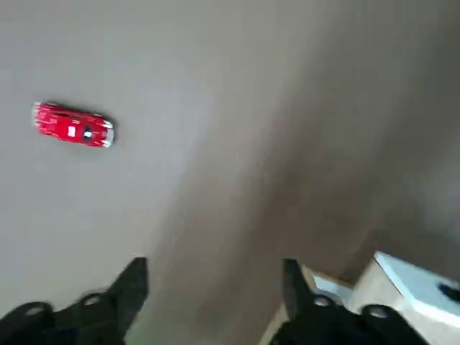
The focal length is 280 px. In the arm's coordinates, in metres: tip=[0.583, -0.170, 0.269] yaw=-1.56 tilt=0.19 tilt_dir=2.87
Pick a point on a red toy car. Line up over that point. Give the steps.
Red toy car: at (74, 126)
Going straight down, the gripper lands at: (238, 156)
Offset right in the picture ≈ -0.223 m
Offset up in the picture ≈ 0.047 m
Picture right, in the arm's axes = (cos(yaw), sin(yaw)) = (cos(-1.56), sin(-1.56)) = (0.011, -1.000)
Picture up, in the arm's axes = (-sin(yaw), cos(yaw)) = (1.000, 0.011)
Move = offset right × picture right + offset up × picture up = -0.223 × (0.011, -1.000) + 0.047 × (1.000, 0.011) = (0.045, 0.224) m
Goal = tip + move = (0.583, -0.170) + (0.045, 0.224) = (0.628, 0.054) m
Distance to move = √(0.045² + 0.224²) = 0.228 m
Lined up before moving (within 0.02 m)? 0.228 ≥ 0.02, so no
